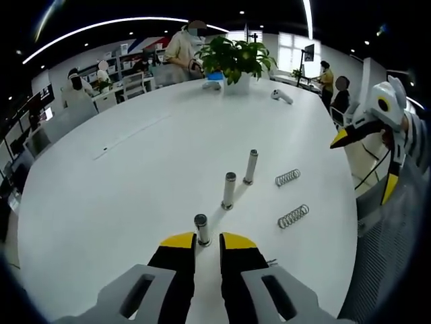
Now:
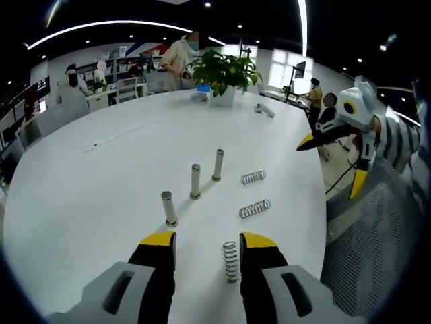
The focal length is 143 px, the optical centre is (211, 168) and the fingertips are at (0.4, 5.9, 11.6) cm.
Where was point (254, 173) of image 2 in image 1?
[288, 173]
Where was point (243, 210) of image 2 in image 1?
[282, 220]
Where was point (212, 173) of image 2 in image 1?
[243, 175]
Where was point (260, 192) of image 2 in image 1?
[296, 194]
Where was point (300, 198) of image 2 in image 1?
[334, 199]
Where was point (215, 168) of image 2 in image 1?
[248, 170]
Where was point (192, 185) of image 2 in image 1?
[225, 195]
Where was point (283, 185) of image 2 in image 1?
[317, 185]
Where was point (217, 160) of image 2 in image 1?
[250, 162]
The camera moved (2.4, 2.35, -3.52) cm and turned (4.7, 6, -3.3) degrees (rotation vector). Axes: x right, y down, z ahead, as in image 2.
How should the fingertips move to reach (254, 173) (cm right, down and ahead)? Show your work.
In image 1: (288, 173)
Lens distortion: too large to triangulate
Depth by eye ≈ 26.4 cm
Right of the camera ≈ 8.2 cm
Down from the camera ≈ 1.1 cm
From the fingertips = (right, down, depth) - fingertips = (8.2, 1.1, 26.4) - (0.4, 5.9, 11.6) = (7.8, -4.8, 14.8) cm
Is that point where the fingertips would close? no
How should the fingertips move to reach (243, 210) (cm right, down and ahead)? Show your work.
In image 1: (282, 220)
Lens distortion: too large to triangulate
Depth by eye ≈ 20.0 cm
Right of the camera ≈ 4.6 cm
Down from the camera ≈ 6.3 cm
From the fingertips = (right, down, depth) - fingertips = (4.6, 6.3, 20.0) - (0.4, 5.9, 11.6) = (4.2, 0.4, 8.4) cm
Is that point where the fingertips would close? no
